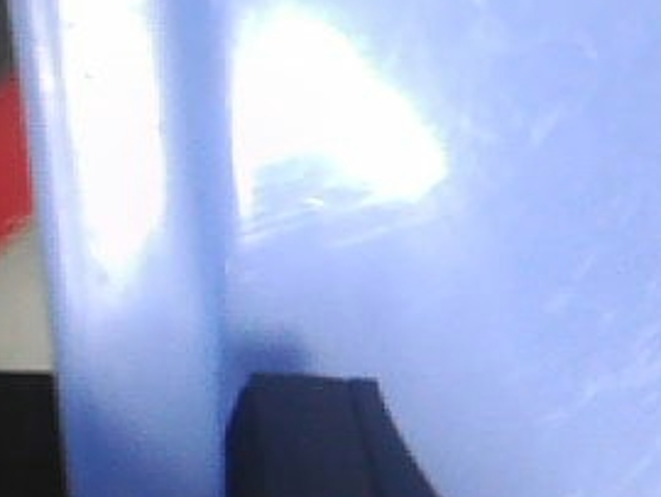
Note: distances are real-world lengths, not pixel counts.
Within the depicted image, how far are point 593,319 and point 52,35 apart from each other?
0.074 meters

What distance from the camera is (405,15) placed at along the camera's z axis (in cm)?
12.5

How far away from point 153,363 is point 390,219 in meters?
0.042

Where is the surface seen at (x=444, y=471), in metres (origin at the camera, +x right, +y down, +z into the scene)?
(0.013, 0.025, 0.143)

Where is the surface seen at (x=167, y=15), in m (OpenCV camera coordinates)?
(-0.013, -0.019, 0.098)

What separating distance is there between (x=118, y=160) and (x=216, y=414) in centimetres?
2.3

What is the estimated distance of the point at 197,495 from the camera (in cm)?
10.1

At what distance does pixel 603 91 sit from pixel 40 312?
174mm

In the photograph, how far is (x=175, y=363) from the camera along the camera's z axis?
0.323 ft

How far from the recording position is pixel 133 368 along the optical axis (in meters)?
0.097

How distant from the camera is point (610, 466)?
14.6cm

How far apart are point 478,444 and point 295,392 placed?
40 mm

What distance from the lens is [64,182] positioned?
95 millimetres

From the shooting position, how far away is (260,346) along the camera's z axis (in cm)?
13.4

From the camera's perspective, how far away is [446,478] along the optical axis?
0.473 ft

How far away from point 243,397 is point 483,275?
38 mm

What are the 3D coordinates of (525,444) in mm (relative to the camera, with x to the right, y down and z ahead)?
(22, 22, 144)

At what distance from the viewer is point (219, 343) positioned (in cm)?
11.0
